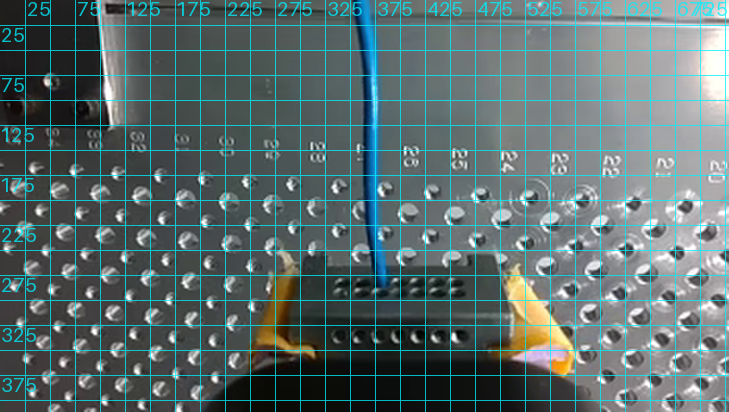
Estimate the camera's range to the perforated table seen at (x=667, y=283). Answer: 0.252 m
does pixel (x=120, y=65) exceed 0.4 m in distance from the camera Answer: no
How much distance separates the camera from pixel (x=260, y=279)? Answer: 0.283 m
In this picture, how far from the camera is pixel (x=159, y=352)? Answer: 0.308 m
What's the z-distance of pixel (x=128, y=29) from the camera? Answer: 0.259 m
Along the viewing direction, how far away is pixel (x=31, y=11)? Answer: 0.260 m
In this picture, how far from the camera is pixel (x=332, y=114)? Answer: 0.255 m
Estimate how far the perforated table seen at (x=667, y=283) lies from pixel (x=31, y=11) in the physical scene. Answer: 0.287 m
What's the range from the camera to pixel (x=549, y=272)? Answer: 0.259 m
